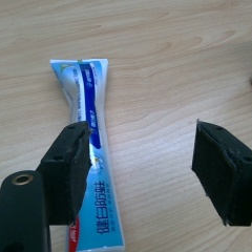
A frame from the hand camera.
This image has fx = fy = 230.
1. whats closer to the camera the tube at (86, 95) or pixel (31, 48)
The tube at (86, 95)
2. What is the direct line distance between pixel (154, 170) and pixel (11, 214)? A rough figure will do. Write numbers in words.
One hundred fifty-one millimetres
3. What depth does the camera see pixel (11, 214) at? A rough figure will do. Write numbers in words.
Fifty-four millimetres
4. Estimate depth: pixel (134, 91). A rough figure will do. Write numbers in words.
Two hundred forty millimetres
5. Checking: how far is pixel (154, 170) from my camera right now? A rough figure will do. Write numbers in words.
One hundred ninety-four millimetres
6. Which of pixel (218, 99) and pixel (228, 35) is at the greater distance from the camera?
Pixel (228, 35)
